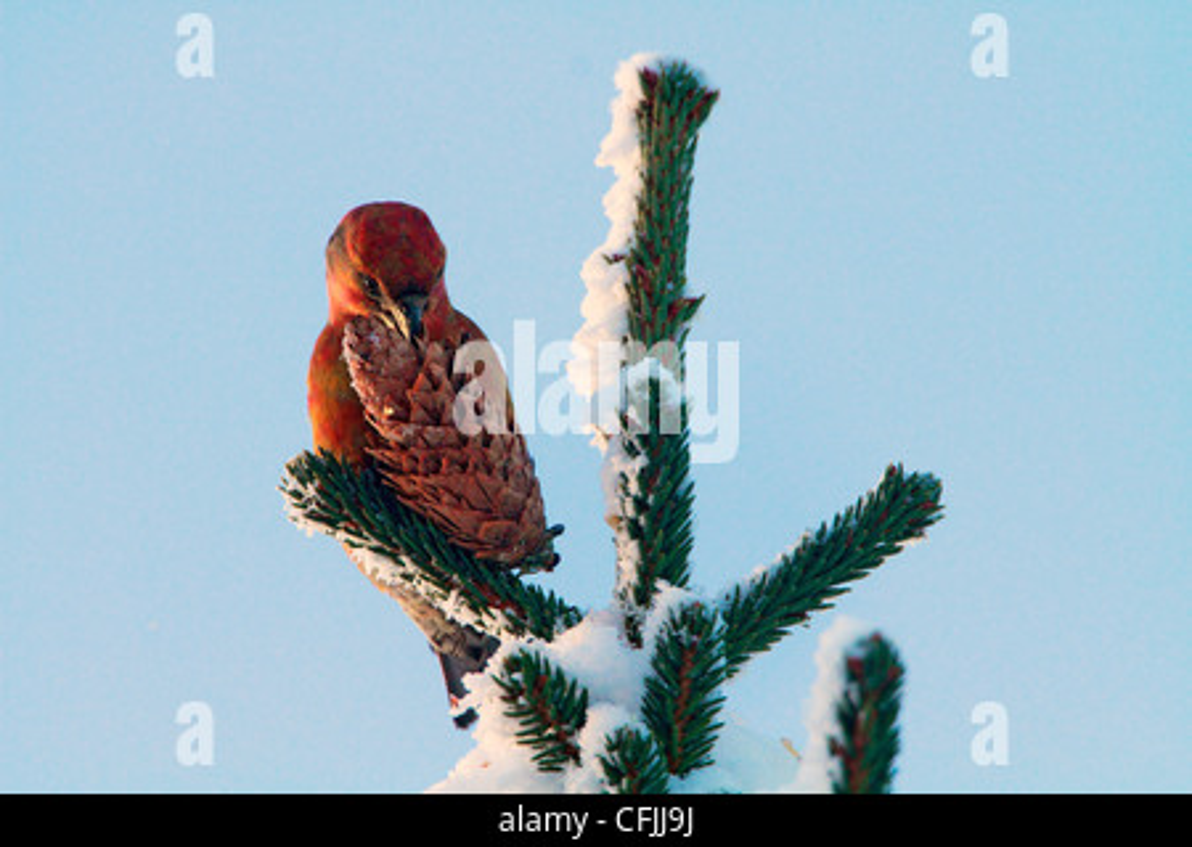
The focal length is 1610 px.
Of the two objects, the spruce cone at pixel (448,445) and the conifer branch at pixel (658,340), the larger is the conifer branch.
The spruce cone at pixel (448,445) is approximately 3.9 cm in width.
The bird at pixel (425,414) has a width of 5.3 cm.
